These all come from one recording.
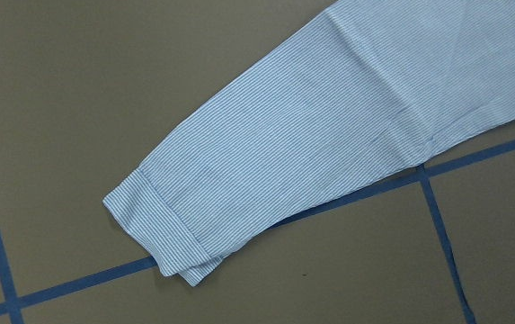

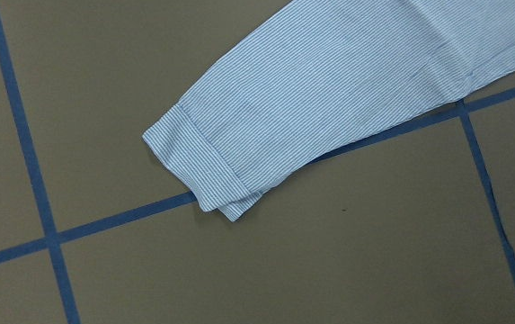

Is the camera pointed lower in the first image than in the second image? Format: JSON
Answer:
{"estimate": "no"}
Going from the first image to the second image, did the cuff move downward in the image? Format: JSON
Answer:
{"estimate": "no"}
